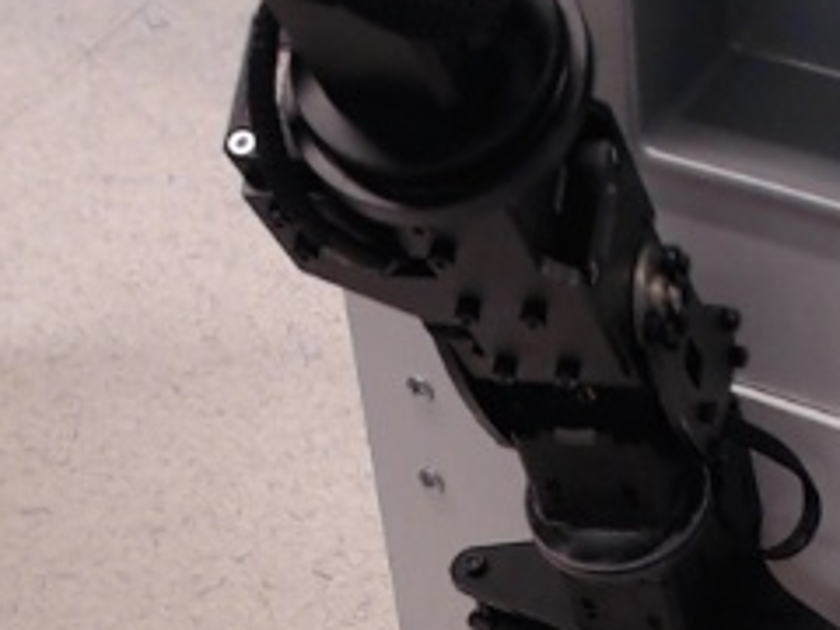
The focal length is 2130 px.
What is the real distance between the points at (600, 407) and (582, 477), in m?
0.017
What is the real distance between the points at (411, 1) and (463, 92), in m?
0.017
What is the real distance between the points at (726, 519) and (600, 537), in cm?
4.1
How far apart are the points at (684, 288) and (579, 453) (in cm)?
4.3
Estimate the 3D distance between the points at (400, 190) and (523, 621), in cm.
20.1
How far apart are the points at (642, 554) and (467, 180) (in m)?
0.139
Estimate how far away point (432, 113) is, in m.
0.308
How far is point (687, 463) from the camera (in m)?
0.455
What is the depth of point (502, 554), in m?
0.509
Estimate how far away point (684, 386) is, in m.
0.410
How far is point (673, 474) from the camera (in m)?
0.442
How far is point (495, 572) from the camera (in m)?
0.506
